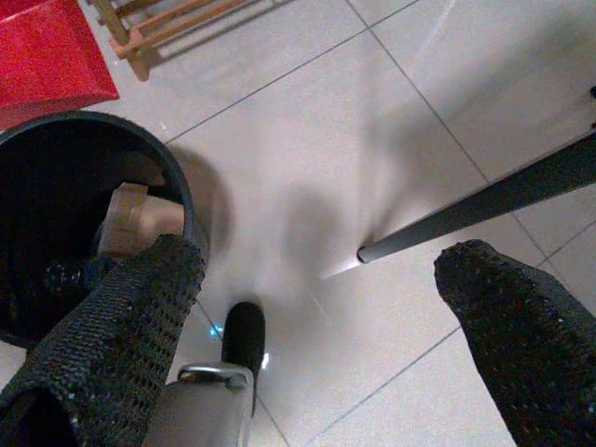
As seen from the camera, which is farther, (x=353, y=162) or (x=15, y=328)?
(x=353, y=162)

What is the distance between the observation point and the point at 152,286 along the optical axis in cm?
7.4

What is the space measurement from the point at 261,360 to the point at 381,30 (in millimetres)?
653

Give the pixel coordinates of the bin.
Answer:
(182, 200)

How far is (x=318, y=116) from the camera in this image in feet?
2.292

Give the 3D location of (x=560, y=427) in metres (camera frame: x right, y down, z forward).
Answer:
(0.043, 0.034, 0.061)

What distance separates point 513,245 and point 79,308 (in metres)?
0.757

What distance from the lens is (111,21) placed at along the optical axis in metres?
0.577

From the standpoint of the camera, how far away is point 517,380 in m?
0.072

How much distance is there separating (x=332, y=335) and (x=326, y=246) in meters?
0.150

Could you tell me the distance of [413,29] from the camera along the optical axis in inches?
29.30

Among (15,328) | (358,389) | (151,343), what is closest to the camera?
(151,343)

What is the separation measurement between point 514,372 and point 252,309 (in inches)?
22.34

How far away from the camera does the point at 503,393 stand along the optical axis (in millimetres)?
76

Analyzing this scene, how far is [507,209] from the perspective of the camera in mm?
252

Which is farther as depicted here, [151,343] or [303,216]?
[303,216]

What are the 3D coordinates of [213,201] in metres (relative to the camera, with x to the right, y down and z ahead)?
(-0.141, -0.032, 0.661)

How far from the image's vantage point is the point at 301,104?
2.299 feet
